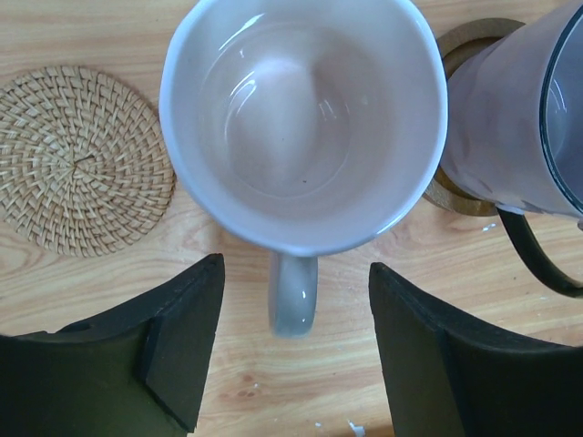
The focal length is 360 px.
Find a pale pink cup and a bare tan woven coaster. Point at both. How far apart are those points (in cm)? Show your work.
Pale pink cup: at (301, 118), depth: about 19.3 cm
Bare tan woven coaster: at (77, 173), depth: about 18.7 cm
Gap across the image: about 12.2 cm
Depth gap = 19.3 - 18.7 = 0.6 cm
Straight-line distance = sqrt(gap across the image^2 + depth gap^2) = sqrt(12.2^2 + 0.6^2) = 12.2 cm
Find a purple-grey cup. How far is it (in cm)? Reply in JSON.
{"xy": [519, 109], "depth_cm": 12.3}
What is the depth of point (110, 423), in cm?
6.7
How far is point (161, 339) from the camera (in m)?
0.084
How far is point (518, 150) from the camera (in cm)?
12.8
